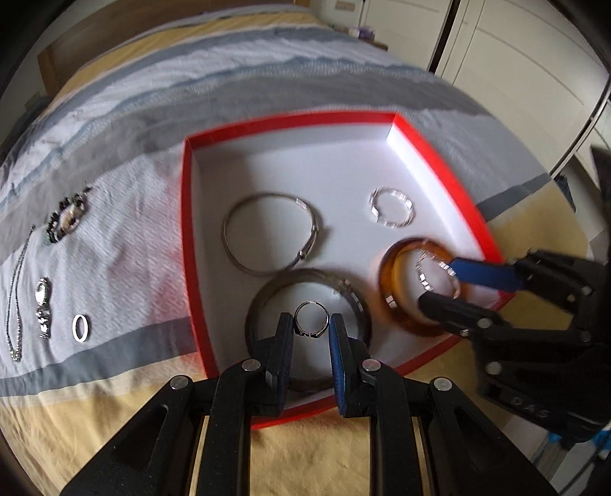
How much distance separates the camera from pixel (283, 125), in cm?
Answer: 18.0 cm
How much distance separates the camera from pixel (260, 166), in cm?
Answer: 19.0 cm
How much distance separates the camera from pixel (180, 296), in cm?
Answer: 13.4 cm
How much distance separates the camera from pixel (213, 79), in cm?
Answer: 29.3 cm
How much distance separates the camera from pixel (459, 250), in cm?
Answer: 17.5 cm
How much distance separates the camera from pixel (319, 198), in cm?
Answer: 18.3 cm
